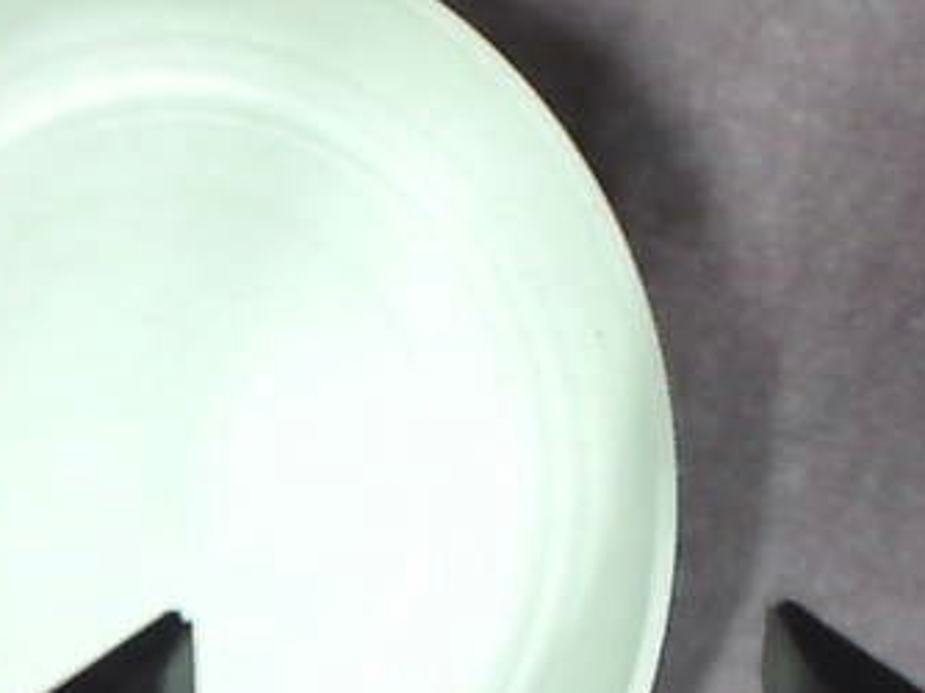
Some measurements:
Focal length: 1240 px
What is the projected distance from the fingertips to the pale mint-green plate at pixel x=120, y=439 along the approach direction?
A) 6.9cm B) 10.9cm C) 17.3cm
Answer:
B)
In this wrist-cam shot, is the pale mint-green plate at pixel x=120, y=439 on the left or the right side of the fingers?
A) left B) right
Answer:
A)
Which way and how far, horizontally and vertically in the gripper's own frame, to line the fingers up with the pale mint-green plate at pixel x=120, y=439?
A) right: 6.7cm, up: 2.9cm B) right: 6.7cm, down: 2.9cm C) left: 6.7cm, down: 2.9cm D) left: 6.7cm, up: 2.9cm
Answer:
C)
